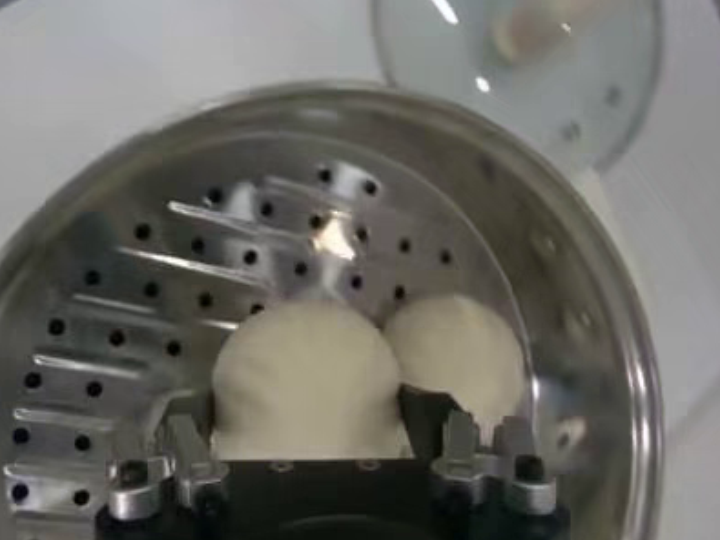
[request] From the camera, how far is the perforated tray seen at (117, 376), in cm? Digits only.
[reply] 24.3
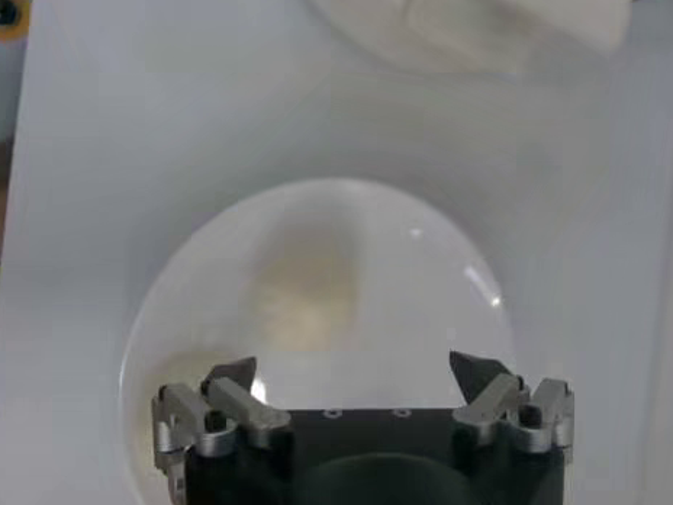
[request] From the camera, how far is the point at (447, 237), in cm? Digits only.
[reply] 38.7
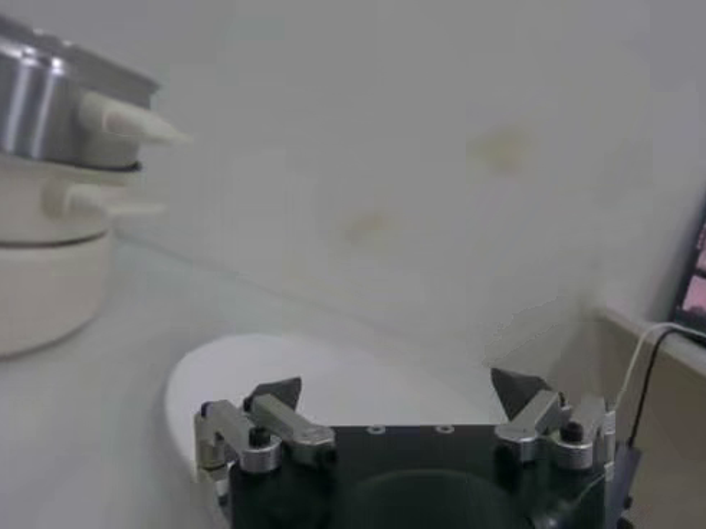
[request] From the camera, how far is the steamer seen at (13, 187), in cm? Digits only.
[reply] 30.1
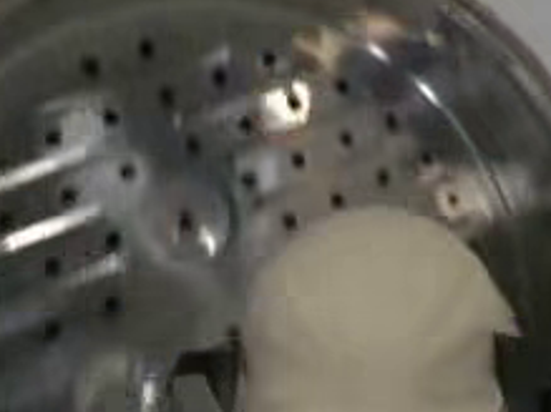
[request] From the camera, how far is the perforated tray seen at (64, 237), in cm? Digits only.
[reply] 33.0
